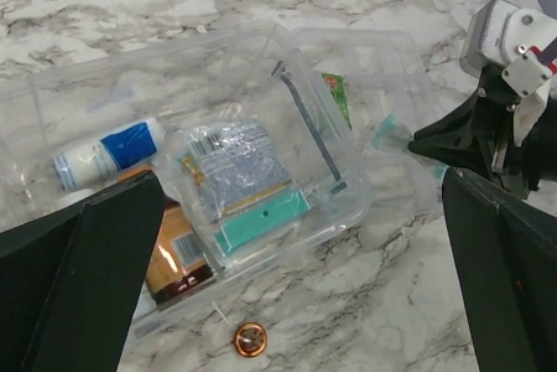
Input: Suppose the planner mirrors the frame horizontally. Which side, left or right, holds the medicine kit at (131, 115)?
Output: right
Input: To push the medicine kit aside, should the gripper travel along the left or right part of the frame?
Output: left
